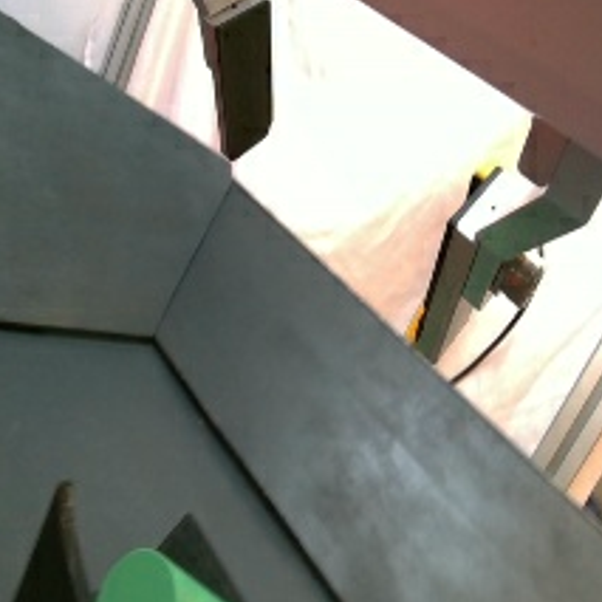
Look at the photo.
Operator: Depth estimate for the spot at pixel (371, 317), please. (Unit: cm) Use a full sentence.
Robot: The distance between the lens and the spot at pixel (371, 317) is 50.2 centimetres.
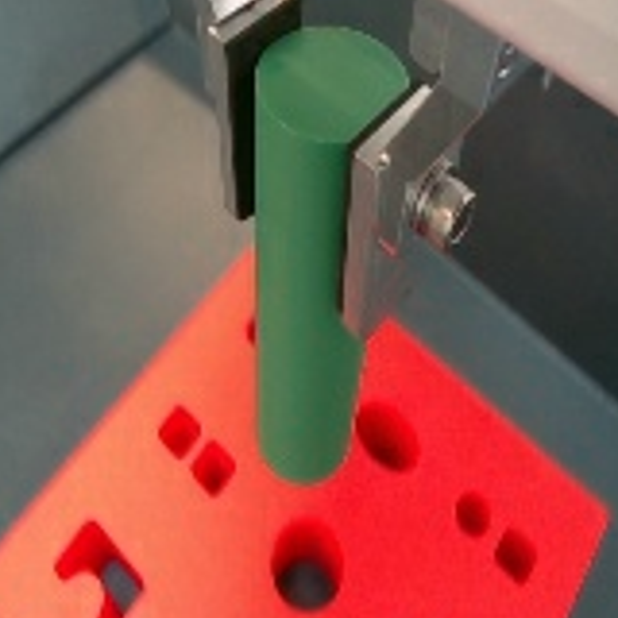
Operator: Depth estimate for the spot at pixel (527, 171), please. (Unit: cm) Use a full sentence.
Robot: The distance between the lens and the spot at pixel (527, 171) is 38.5 centimetres.
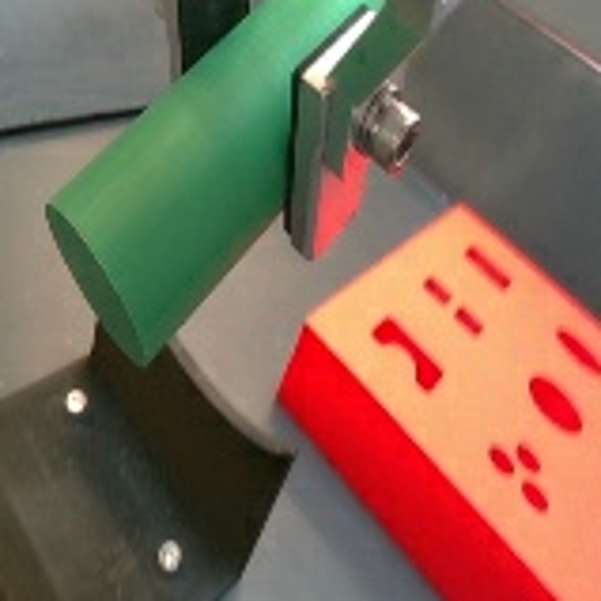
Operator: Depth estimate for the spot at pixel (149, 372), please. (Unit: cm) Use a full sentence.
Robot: The distance between the lens and the spot at pixel (149, 372) is 28.0 centimetres.
